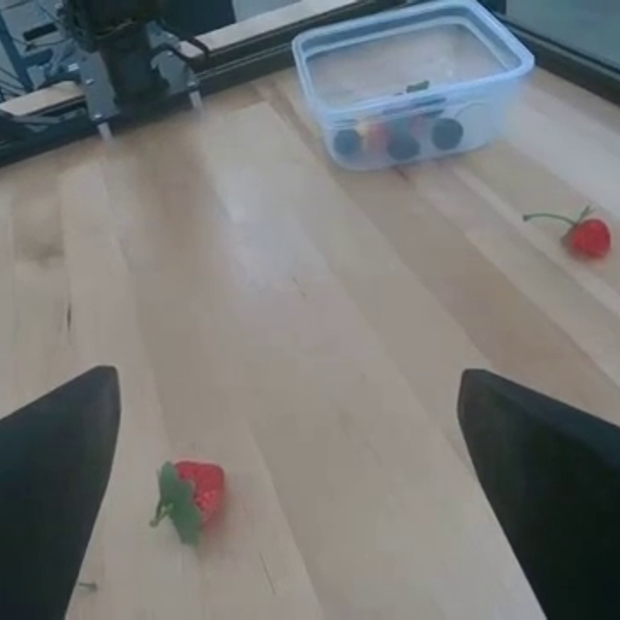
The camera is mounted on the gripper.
- In photo terms, if a rope tied to the red strawberry at (586, 238) is pulled leftwards, does the red strawberry at (586, 238) move toward the centre or away from the centre?
A. away from the centre
B. toward the centre
- B. toward the centre
- If the right side of the image is trimmed away right up to the gripper, is the red strawberry at (586, 238) removed?
A. no
B. yes
- B. yes
